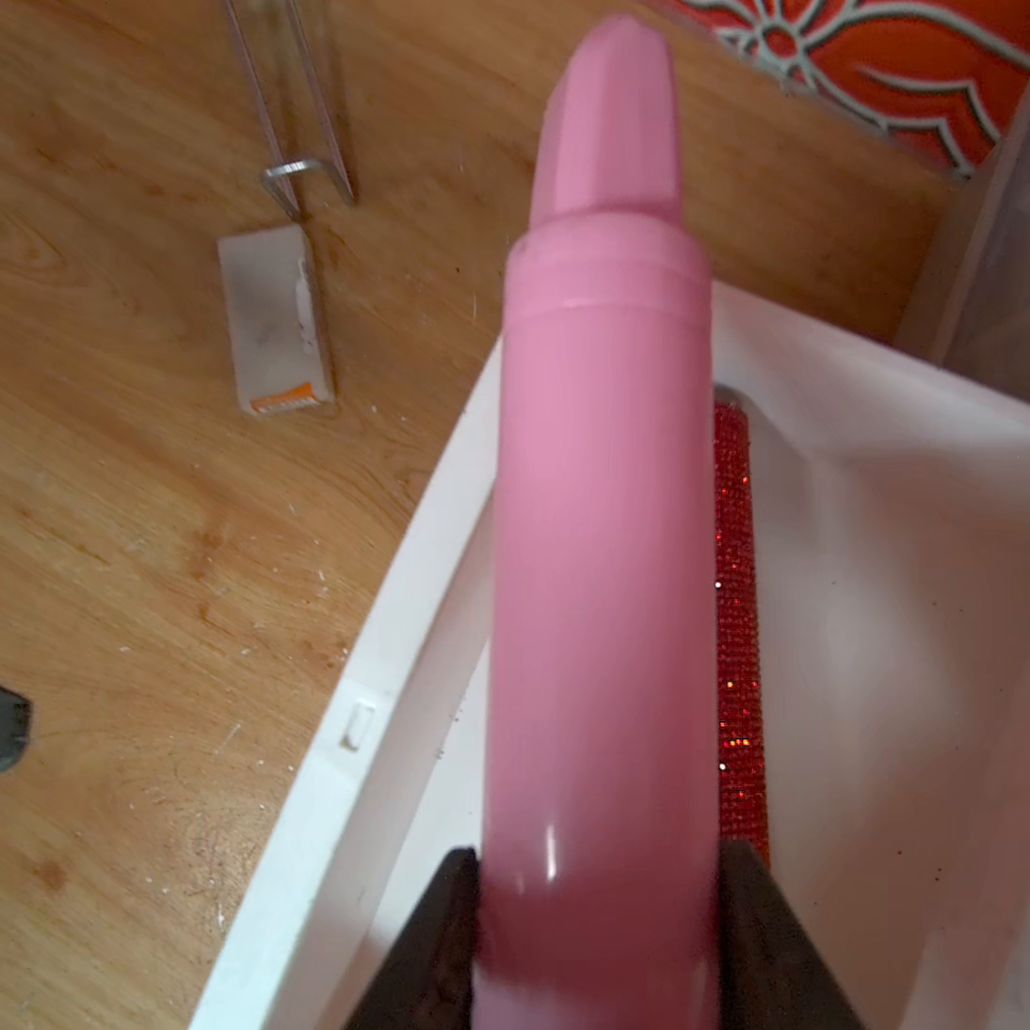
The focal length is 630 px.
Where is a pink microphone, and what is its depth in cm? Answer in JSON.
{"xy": [594, 984], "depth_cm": 7.0}
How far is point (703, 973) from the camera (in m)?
0.07
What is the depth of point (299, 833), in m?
0.13
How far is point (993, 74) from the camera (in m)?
0.36
